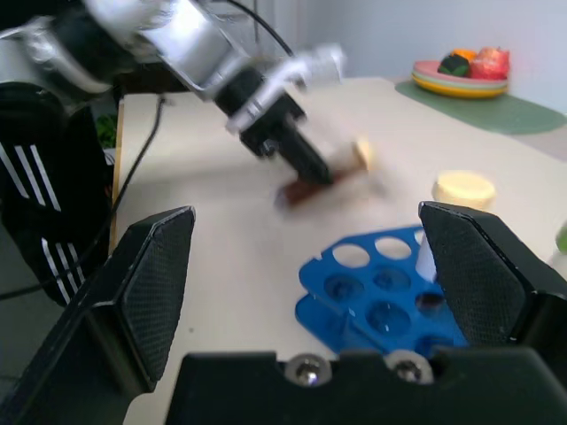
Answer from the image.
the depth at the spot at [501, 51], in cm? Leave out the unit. 69.2
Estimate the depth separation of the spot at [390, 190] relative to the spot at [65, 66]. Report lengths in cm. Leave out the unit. 14.6
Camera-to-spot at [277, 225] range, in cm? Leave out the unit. 35.2
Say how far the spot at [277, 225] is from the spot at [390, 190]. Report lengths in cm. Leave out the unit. 14.8
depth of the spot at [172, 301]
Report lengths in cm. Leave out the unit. 8.2
